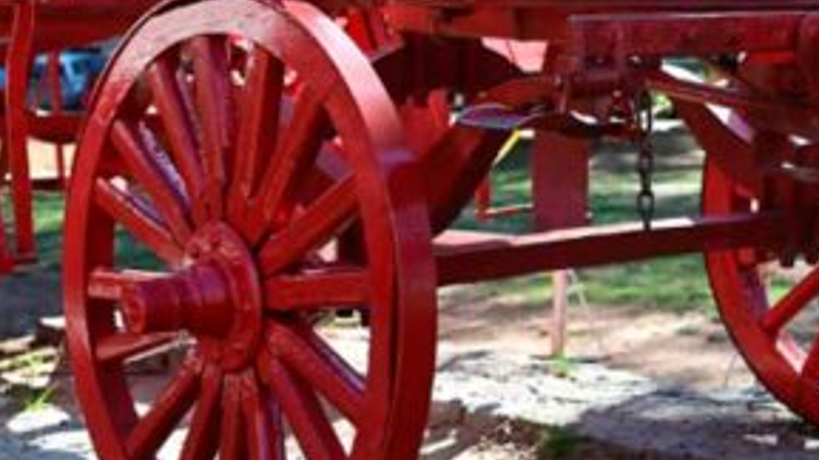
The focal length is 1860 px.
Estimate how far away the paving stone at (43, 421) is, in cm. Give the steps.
Endpoints: (5, 428), (70, 415)
Actual size ≈ 20.7 cm
Size in pixels = √((70 − 5)² + (428 − 415)²) = 66 px
Depth = focal length × actual size ÷ size in pixels = 1860 × 20.7 ÷ 66 = 583.4 cm
